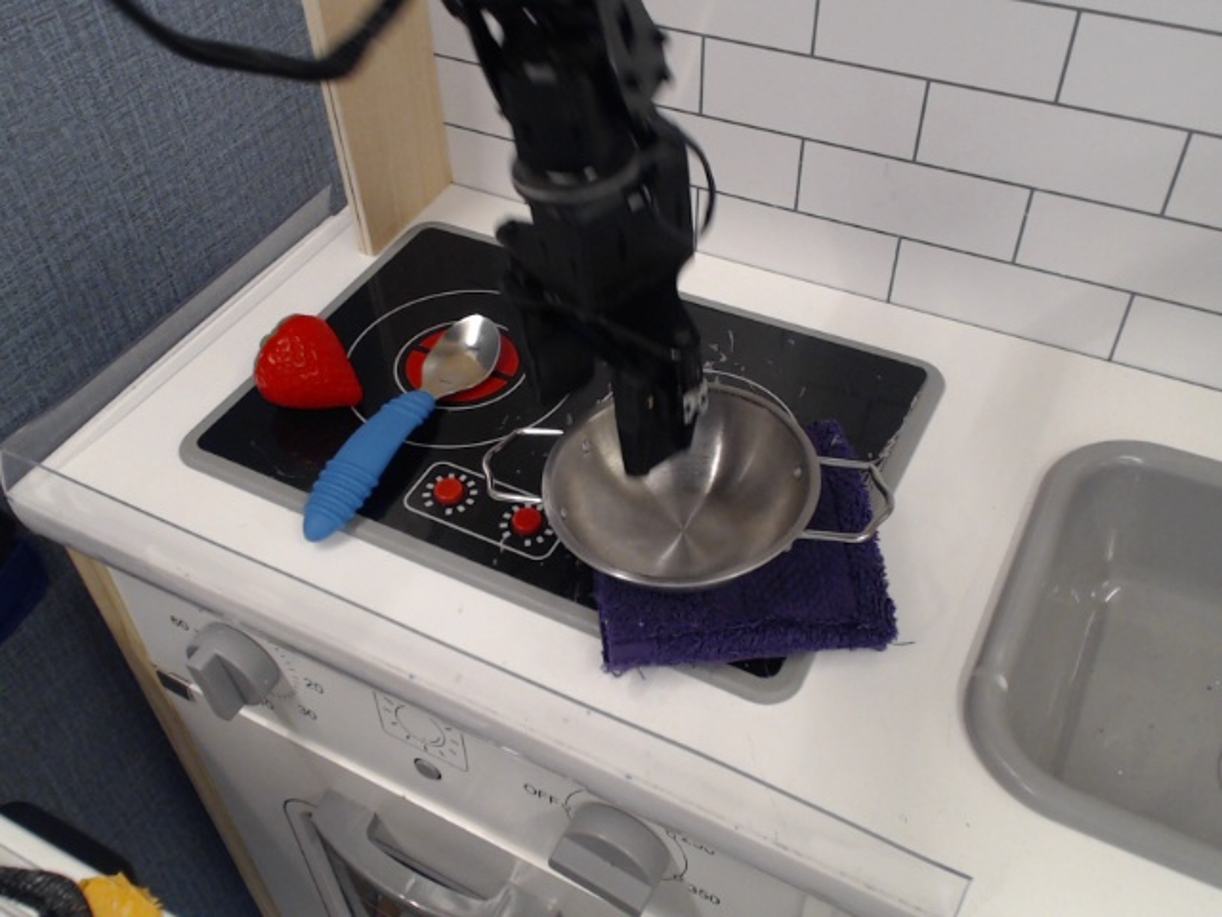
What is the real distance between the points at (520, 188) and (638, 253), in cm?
4.7
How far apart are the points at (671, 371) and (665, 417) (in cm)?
2.9
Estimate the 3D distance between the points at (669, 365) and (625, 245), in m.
0.041
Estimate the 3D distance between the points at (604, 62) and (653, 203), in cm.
5.2
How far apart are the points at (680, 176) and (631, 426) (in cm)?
8.2
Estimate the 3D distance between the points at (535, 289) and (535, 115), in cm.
8.8
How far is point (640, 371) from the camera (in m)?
0.372
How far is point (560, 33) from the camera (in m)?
0.341
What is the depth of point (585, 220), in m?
0.354
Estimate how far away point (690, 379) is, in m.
0.371
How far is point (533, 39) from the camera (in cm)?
34.1
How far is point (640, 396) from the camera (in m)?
0.372
